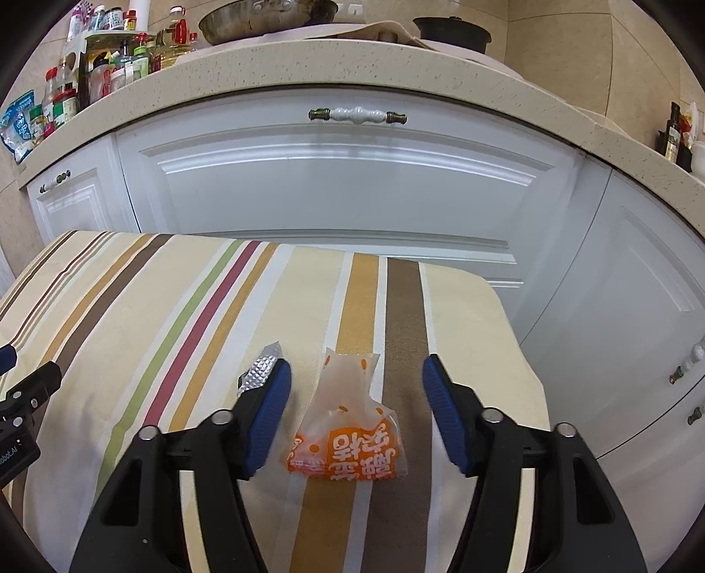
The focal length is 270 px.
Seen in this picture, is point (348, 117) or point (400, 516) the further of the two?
point (348, 117)

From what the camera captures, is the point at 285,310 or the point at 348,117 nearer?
the point at 285,310

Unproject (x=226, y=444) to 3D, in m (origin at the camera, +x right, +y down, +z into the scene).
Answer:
(-0.039, 0.045, 0.066)

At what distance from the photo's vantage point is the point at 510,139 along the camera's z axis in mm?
307

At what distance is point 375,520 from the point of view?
0.317 feet

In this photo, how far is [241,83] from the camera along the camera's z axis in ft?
0.754

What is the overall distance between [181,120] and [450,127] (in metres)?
0.374

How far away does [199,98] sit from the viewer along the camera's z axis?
24.0 centimetres

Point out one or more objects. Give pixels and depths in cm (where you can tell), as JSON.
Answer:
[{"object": "crumpled silver foil wrapper", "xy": [260, 373]}, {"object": "dark pot", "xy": [454, 29]}, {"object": "bowl", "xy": [264, 19]}, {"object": "striped tablecloth", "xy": [185, 308], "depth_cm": 18.9}]

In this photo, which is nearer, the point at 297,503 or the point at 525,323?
the point at 297,503

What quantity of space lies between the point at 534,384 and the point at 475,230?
0.328 meters

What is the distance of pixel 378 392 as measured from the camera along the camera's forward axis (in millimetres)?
152

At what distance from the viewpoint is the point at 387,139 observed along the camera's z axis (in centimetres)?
31.9

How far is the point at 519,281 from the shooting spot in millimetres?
520

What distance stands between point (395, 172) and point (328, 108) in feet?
0.429

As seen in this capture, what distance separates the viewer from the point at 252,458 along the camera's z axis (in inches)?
2.62

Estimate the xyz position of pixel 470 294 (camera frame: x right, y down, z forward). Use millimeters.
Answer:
(101, -1, 224)

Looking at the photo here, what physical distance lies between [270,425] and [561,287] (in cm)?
57.4
